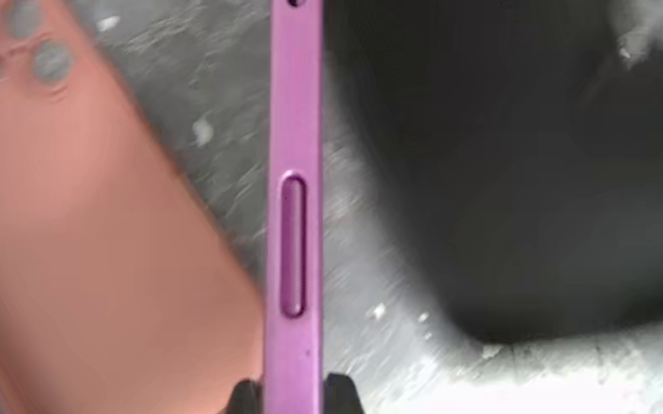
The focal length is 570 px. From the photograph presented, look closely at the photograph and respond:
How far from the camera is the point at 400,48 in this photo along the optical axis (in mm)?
167

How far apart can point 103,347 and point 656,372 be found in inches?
6.09

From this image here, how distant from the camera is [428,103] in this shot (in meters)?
0.168

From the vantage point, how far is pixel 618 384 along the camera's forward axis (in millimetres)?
170

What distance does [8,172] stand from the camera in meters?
0.170

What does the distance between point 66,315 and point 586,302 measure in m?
0.150

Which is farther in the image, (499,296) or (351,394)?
(499,296)

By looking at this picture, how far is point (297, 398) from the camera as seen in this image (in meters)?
0.076

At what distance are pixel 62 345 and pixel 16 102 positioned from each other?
0.071 metres

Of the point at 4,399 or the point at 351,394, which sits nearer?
the point at 351,394

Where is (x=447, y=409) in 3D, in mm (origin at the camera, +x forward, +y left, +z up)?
(171, -31, -50)

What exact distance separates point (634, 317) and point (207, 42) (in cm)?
14.3

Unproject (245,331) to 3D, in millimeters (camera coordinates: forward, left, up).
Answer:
(170, 26, -32)

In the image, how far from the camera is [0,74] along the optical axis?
169 mm

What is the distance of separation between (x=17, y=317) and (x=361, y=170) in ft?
0.365

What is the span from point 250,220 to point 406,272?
4.8cm

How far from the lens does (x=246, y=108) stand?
0.555 ft

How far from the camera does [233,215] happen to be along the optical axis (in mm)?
170

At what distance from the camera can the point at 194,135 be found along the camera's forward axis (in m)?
0.170

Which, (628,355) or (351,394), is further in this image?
(628,355)

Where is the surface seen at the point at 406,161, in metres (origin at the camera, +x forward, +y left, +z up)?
(0.169, -0.022, 0.014)
